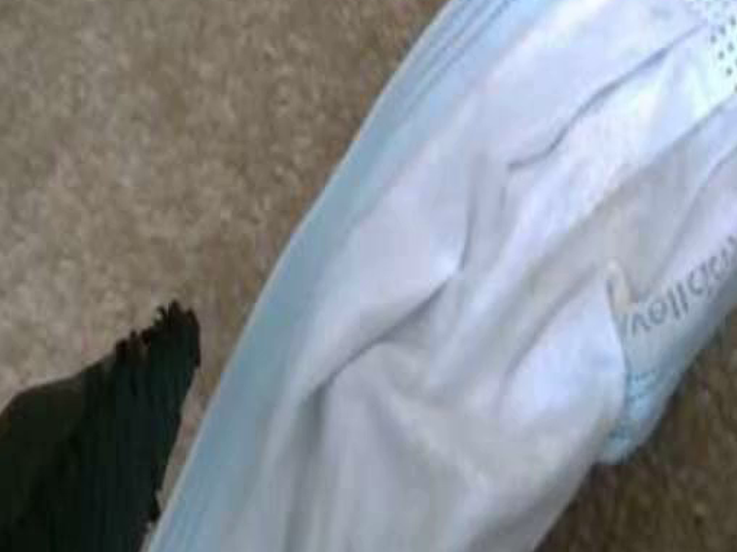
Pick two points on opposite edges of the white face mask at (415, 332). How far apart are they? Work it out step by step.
True size ≈ 6.4 cm
Edges: (289, 243), (600, 464)
Apparent size = √((600 - 289)² + (464 - 243)²) = 382 px
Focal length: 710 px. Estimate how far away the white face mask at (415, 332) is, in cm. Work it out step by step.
Depth = focal length × true size / apparent size = 710 × 6.4 / 382 = 11.9 cm
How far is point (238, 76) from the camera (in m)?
0.16
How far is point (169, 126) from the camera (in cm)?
16.2
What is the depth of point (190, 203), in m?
0.16
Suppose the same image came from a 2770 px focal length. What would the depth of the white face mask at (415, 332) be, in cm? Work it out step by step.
Depth = focal length × true size / apparent size = 2770 × 6.4 / 382 = 46.4 cm
